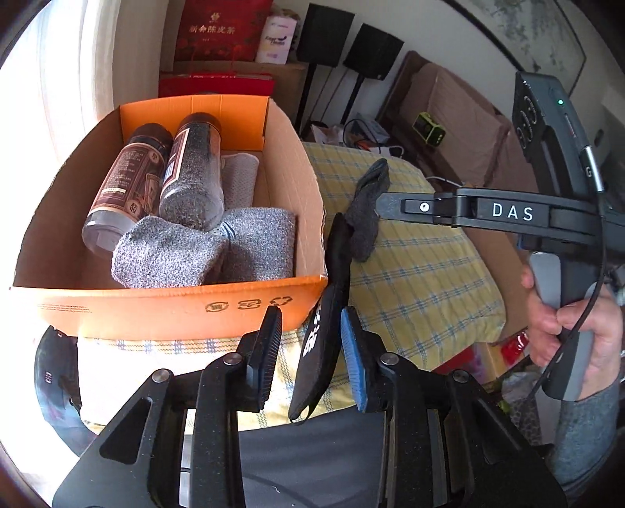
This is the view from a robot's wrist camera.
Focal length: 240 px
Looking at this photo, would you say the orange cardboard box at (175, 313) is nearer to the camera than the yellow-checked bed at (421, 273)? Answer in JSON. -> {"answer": true}
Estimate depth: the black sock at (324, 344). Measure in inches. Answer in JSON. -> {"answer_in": 4.9}
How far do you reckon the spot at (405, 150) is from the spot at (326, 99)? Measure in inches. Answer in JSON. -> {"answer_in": 17.3}
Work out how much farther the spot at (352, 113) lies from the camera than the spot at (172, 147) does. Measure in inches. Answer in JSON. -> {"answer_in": 32.7}
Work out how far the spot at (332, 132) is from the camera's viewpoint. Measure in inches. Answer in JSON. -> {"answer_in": 29.4}
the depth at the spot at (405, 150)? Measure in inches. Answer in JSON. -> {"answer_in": 32.6}
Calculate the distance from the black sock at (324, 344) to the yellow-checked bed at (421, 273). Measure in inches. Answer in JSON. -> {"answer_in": 9.0}
